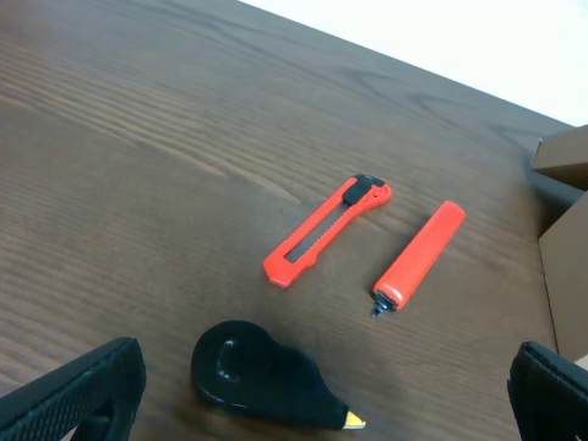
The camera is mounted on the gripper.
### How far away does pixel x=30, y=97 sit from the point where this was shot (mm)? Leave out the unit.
335

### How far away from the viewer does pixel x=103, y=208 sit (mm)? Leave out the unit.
276

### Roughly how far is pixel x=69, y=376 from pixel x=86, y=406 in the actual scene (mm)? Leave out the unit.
8

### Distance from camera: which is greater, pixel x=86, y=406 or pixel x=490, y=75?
pixel x=490, y=75

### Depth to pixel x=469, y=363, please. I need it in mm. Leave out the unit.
254

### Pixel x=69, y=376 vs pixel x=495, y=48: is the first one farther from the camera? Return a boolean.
False

